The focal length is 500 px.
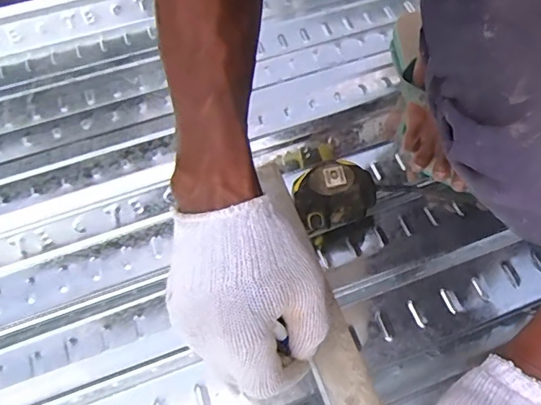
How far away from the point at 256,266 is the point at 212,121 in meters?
0.098

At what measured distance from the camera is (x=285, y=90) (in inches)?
24.24

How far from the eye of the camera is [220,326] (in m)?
0.300

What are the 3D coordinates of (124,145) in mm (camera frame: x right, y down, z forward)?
(-165, -66, 596)

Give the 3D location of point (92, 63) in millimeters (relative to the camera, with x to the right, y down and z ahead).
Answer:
(-243, -193, 722)

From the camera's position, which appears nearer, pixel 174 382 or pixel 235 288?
pixel 235 288

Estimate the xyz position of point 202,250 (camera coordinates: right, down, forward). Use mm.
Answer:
(-40, 29, 312)

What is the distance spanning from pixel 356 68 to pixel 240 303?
42.9 cm

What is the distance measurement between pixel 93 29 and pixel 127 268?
1.238ft

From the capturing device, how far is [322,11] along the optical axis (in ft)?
2.461

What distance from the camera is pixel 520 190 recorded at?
208mm

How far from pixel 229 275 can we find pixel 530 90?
0.194 metres

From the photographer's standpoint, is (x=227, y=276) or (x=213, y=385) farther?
(x=213, y=385)

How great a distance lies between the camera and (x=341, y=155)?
2.021 ft

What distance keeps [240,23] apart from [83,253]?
35.0 cm

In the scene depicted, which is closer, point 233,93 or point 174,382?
point 233,93

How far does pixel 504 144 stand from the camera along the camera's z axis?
205mm

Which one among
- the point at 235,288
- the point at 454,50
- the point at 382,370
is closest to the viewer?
the point at 454,50

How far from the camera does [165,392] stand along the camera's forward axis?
43.8cm

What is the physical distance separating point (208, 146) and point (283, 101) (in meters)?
0.303

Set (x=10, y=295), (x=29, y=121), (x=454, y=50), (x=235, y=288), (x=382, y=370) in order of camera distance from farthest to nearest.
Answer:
(x=29, y=121)
(x=10, y=295)
(x=382, y=370)
(x=235, y=288)
(x=454, y=50)

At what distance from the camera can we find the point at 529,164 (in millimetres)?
200

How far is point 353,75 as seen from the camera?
24.69 inches
